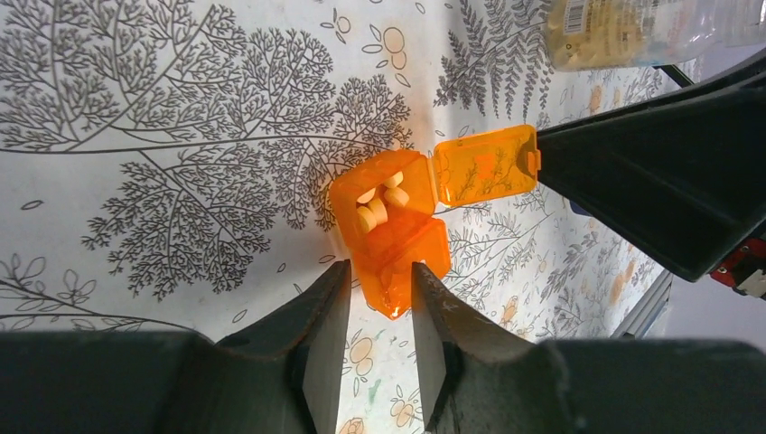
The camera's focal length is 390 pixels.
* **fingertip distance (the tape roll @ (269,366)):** not visible
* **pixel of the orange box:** (388,244)
